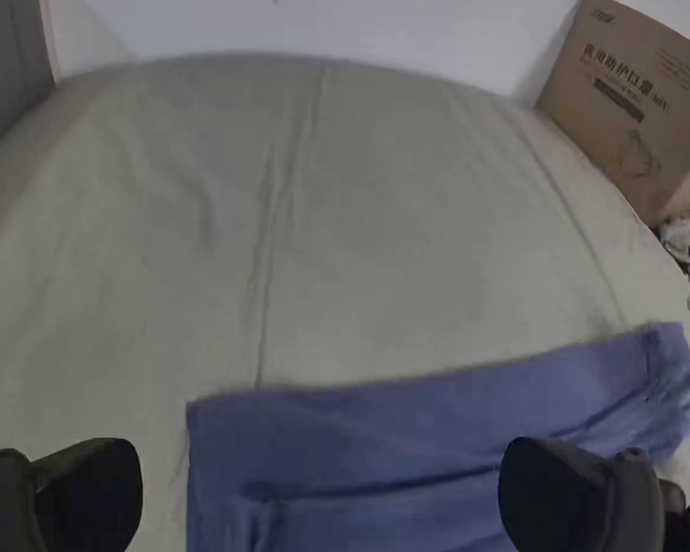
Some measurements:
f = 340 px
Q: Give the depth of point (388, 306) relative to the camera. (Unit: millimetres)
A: 317 mm.
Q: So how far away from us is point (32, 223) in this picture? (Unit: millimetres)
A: 293 mm or so.
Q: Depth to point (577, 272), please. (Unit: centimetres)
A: Looks like 42.0 cm.
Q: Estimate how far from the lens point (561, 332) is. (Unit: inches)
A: 13.4 in.
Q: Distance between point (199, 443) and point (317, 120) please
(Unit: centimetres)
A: Looks like 50.0 cm.
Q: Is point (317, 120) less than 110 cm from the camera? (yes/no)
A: Yes.
